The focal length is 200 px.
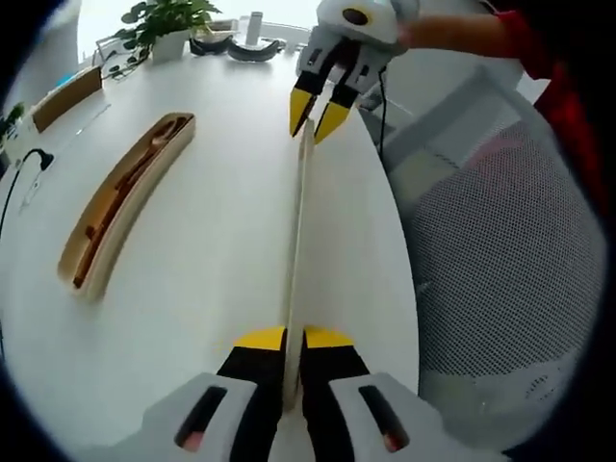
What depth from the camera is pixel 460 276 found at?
164 mm

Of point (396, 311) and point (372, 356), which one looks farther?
point (396, 311)

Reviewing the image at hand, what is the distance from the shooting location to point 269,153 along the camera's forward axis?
22.1 cm

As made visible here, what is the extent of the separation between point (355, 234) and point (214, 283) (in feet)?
0.436

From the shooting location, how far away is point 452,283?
0.560 ft

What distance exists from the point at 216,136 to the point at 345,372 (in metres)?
0.264

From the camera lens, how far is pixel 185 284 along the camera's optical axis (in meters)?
0.128

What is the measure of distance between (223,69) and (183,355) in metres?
0.601

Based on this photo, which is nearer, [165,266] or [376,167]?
[165,266]

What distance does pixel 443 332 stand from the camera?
15.7 cm

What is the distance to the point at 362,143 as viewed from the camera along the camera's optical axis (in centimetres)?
29.1

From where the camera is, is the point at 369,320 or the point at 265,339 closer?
the point at 265,339

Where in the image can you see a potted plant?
(164, 23)

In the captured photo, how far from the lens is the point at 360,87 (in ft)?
0.490

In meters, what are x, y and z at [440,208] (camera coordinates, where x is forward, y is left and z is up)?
(0.209, -0.172, 0.031)

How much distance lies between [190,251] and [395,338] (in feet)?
0.604

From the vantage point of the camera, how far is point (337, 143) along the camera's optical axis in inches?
10.58

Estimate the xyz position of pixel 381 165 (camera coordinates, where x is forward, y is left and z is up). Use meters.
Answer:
(0.272, -0.117, 0.101)
